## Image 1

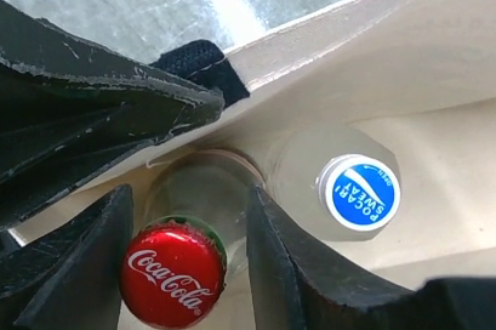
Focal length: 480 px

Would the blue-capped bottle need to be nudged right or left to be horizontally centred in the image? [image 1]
left
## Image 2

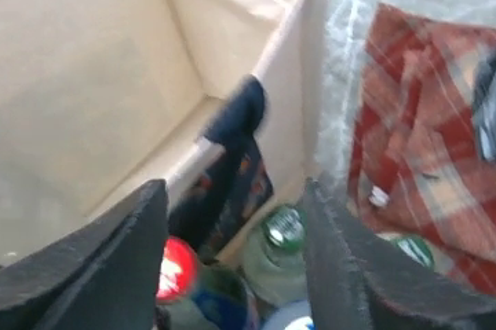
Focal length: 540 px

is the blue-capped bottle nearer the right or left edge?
left
